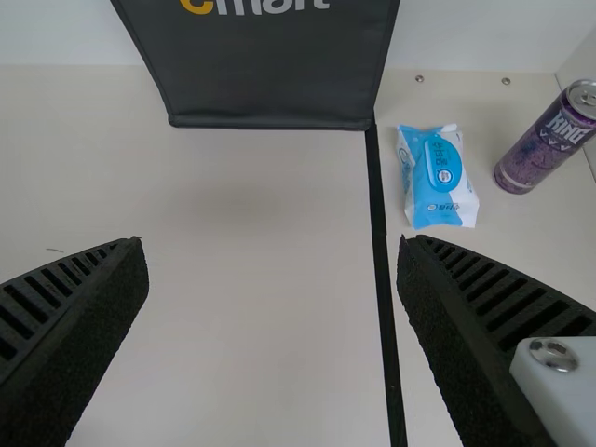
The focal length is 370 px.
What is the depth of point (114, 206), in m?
0.480
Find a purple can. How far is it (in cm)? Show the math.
Position in the image: (549, 140)
Opposite edges: (535, 122), (571, 155)
Size in pixels = √((571 − 535)² + (155 − 122)²) = 49 px
True size ≈ 5.4 cm
Depth = focal length × true size ÷ size in pixels = 370 × 5.4 ÷ 49 = 40.8 cm
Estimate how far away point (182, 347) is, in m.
0.408
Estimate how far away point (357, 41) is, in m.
0.408
